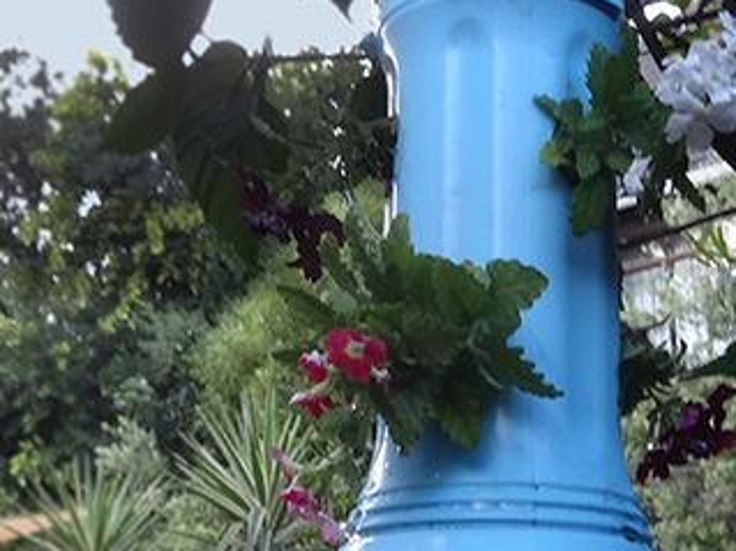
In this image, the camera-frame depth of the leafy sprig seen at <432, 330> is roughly 47 centimetres.
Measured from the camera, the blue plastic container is 47 centimetres away.
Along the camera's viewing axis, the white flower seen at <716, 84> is 49 centimetres out.
